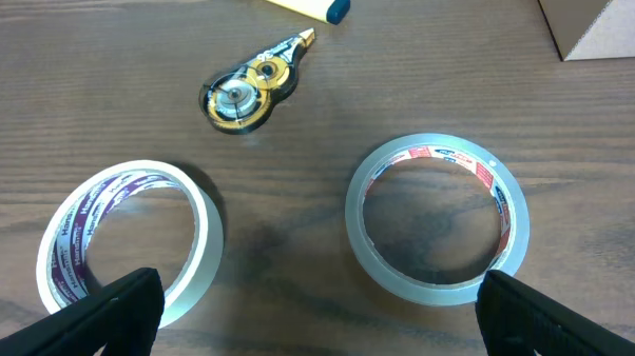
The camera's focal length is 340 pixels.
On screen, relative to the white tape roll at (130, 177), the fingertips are lower.
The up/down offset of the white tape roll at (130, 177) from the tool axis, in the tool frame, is 0.021 m down.
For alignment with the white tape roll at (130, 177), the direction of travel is left.
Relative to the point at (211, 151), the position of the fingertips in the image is lower.
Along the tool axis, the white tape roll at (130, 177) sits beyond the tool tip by 0.104 m.
